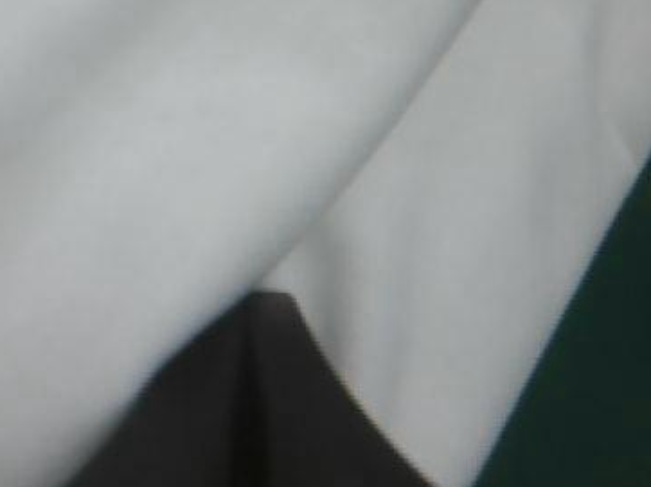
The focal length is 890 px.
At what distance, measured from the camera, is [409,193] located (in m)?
0.16

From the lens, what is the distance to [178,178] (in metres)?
0.11

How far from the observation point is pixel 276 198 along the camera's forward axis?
12.2cm

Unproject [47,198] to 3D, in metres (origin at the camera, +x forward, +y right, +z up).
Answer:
(0.106, -0.034, 0.005)

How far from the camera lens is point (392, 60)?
0.14 m

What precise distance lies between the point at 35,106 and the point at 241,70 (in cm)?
3.0

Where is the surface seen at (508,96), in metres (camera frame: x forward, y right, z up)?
(0.173, 0.035, 0.028)

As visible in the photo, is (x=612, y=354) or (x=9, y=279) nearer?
(x=9, y=279)

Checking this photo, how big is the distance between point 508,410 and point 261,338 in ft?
0.27

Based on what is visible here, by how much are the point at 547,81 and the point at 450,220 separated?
0.04 meters

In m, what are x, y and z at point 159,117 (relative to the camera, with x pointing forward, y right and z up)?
(0.114, -0.022, 0.016)

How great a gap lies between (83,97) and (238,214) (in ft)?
0.08

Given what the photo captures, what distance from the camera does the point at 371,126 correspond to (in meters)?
0.13

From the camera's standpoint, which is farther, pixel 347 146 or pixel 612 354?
pixel 612 354

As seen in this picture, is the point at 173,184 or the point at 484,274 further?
the point at 484,274

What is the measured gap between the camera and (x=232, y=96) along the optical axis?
120 millimetres

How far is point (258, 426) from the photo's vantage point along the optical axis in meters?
0.10

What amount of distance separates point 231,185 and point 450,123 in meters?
0.06

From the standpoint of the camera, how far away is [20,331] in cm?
10.3

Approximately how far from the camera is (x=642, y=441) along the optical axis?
18.9 cm

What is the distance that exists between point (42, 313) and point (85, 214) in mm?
13
